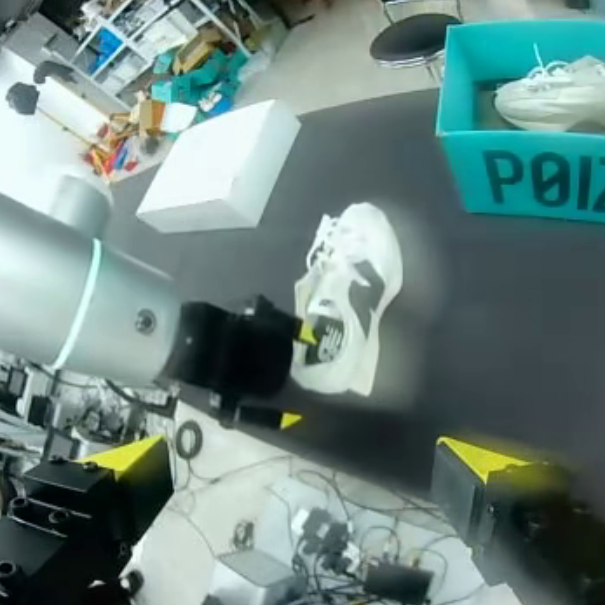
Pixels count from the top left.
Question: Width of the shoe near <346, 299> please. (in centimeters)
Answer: That'd be about 12.7 cm.

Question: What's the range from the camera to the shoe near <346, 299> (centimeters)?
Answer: Depth: 45.9 cm.

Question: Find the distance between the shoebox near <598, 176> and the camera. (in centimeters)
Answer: Looks like 30.2 cm.

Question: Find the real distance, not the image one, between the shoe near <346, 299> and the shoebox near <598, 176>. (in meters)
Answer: 0.354 m

